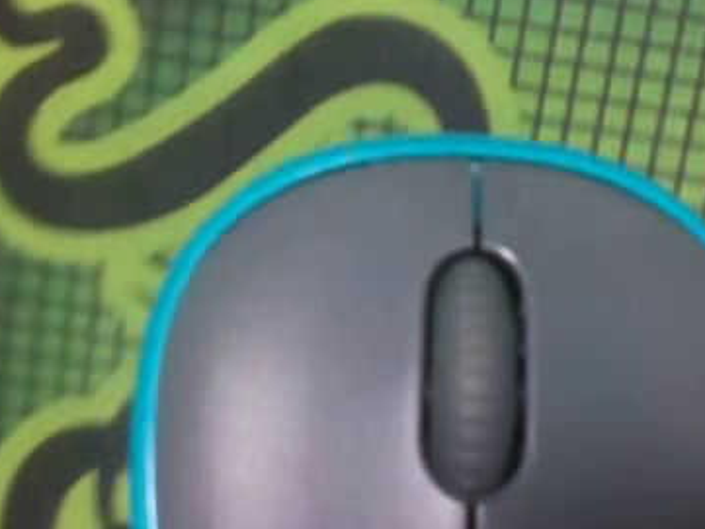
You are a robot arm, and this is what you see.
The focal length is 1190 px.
The camera is separated from the spot at column 477, row 8 by 13.7cm.
The estimated depth of the mouse at column 459, row 442 from the camera is 9.9cm.
In camera coordinates, the spot at column 498, row 502 has a depth of 9.8cm.
Between the spot at column 190, row 108 and the spot at column 416, row 412, the one that comes first in depth is the spot at column 416, row 412.
The photo places the spot at column 321, row 106 at a depth of 14.1cm.
From the viewpoint, the spot at column 530, row 65 is farther than the spot at column 670, row 303 by approximately 3.4cm.
